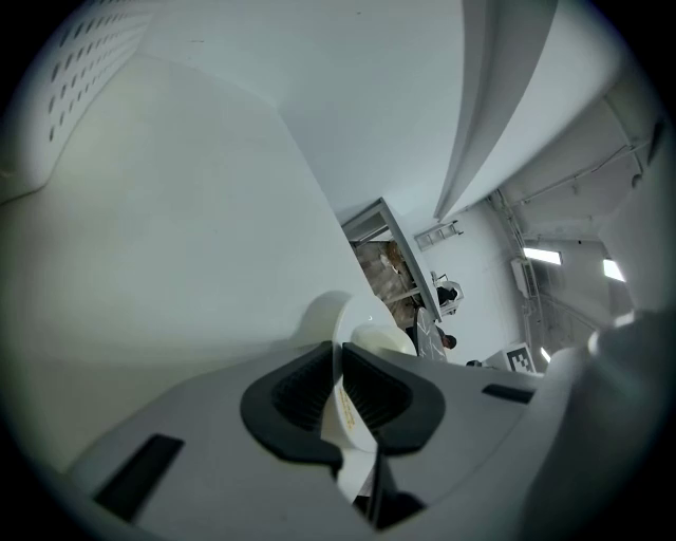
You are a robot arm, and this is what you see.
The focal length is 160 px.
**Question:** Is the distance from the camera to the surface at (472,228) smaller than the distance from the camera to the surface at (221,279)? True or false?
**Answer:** false

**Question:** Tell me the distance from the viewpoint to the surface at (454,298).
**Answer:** 226.1 centimetres

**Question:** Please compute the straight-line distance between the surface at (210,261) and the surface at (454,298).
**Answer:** 301.2 centimetres

